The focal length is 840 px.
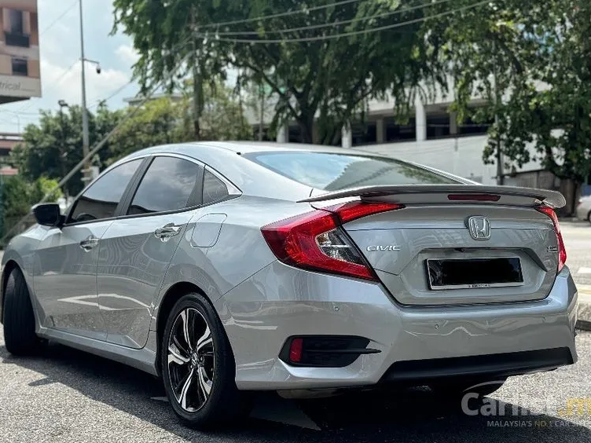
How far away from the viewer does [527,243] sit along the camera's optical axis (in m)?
4.09

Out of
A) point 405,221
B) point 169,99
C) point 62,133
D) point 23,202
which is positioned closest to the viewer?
point 405,221

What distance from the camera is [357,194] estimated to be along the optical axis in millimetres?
3748

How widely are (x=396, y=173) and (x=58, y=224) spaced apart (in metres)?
2.57

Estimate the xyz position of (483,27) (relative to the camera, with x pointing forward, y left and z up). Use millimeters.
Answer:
(30072, -6678, 6875)

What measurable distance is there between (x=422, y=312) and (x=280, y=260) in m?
0.67

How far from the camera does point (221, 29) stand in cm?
3189

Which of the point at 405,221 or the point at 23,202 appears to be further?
the point at 23,202

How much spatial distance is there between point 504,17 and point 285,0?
809 cm

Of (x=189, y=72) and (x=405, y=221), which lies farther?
(x=189, y=72)

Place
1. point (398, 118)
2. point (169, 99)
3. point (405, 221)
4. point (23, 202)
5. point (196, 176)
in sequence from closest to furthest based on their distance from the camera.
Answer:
point (405, 221), point (196, 176), point (23, 202), point (398, 118), point (169, 99)

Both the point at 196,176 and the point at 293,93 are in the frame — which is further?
the point at 293,93

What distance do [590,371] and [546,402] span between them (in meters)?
0.96

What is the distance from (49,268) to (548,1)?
28.2 meters

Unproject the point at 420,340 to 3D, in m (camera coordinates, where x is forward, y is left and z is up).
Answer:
(3.64, -0.54, -0.51)

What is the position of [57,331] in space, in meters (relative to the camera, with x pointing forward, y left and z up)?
(5.84, 1.66, -0.77)

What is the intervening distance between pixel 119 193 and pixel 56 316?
42.7 inches

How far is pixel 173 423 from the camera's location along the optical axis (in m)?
4.41

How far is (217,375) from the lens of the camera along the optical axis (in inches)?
158

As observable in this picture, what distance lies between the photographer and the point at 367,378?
11.9 ft

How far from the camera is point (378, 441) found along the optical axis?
13.2 ft

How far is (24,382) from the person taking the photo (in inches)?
218

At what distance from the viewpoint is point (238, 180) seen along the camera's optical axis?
175 inches
